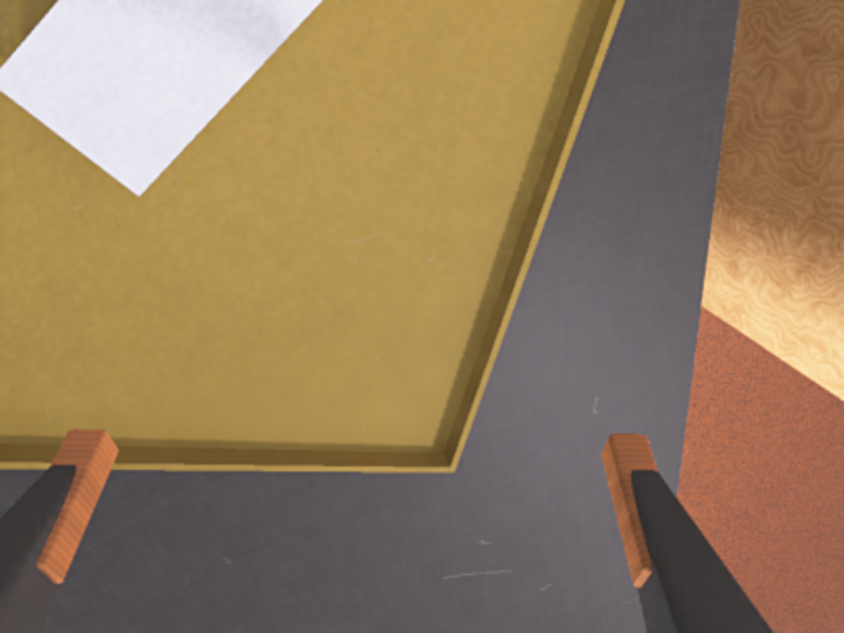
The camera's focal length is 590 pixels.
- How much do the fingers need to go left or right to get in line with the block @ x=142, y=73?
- Left: 5.3 cm
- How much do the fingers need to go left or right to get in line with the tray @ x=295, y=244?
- Left: 2.9 cm
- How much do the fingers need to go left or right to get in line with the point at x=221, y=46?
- Left: 3.5 cm
